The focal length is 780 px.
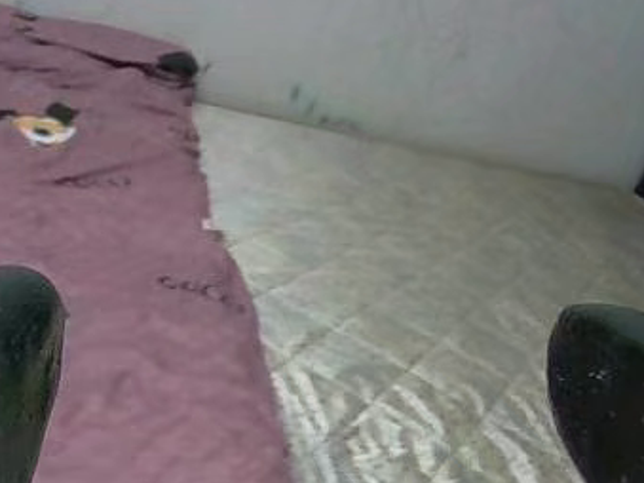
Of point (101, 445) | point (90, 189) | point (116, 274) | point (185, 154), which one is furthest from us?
point (185, 154)

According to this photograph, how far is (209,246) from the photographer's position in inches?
36.01

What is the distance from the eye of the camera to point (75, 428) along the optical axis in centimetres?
60.0

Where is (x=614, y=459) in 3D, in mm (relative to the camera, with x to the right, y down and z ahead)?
(33, 25, 89)

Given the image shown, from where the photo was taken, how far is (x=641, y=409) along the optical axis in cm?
8.4

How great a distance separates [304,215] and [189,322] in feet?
1.373

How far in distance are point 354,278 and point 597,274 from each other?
508 mm

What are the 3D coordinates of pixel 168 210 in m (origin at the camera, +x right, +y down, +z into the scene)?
(-0.194, -0.039, 0.964)

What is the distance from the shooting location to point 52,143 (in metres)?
1.026

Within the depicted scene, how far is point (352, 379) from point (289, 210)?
0.401 meters

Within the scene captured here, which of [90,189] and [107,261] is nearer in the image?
[107,261]

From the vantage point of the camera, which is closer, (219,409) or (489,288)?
(219,409)

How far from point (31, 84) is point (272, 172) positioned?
0.401 m

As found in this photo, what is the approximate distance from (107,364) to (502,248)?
0.799 m

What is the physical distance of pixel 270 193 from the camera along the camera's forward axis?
47.03 inches

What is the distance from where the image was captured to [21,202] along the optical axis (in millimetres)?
879

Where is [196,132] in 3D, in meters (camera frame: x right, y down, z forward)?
(-0.202, -0.174, 1.234)

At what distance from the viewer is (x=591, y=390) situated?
0.094 meters

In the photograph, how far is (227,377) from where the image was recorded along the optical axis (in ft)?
2.345

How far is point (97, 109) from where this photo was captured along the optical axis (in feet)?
3.808

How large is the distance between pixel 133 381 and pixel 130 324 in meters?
0.085

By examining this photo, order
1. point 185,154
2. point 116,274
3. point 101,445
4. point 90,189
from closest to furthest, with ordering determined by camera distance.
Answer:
point 101,445 → point 116,274 → point 90,189 → point 185,154

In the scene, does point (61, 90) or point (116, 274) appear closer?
point (116, 274)
